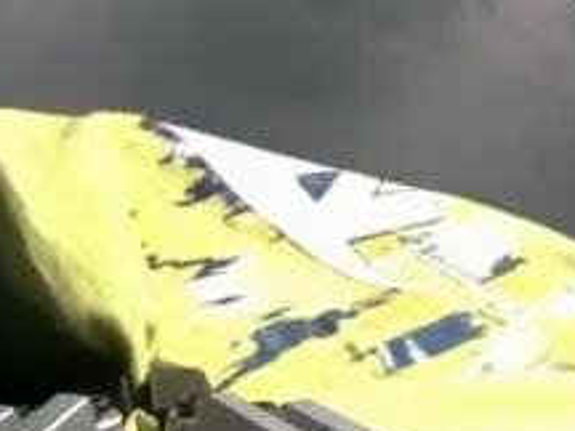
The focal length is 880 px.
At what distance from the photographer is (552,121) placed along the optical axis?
0.535 metres

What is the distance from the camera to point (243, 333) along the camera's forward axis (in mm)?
265

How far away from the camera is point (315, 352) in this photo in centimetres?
26.2

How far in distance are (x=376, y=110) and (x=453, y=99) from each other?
0.235 feet

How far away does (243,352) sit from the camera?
26.7 cm

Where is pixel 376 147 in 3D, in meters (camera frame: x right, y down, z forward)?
(0.037, -0.030, 0.403)

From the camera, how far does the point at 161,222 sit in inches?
10.79

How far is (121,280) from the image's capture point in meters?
0.239

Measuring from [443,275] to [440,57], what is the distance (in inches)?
8.65

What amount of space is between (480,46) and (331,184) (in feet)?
0.877

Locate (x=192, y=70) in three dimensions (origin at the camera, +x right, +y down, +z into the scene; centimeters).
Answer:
(-4.0, -6.0, 36.3)

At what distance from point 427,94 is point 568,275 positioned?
132mm

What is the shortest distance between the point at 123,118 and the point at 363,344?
0.105 metres

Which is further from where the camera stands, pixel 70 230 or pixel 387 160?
pixel 387 160

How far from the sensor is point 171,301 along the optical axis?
0.263 metres

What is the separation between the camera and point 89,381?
24.2cm

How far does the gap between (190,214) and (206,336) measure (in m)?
0.041

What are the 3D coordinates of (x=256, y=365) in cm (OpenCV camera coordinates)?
(-1.0, 4.5, 26.7)

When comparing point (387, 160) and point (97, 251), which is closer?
point (97, 251)

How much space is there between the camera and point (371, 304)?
29.5 centimetres
